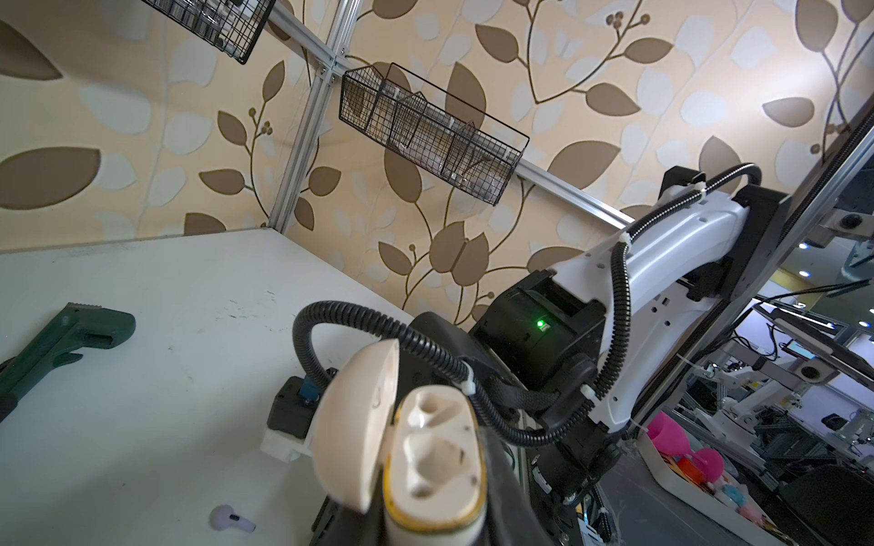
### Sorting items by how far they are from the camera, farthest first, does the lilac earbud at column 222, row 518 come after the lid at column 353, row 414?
No.

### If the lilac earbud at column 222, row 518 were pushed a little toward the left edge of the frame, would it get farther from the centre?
Yes.

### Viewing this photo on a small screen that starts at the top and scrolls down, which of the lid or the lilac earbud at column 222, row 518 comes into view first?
The lid.

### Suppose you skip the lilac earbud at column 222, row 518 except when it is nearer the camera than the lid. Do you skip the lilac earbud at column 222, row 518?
Yes.

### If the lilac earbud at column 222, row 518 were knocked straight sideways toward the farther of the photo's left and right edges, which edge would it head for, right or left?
Right.

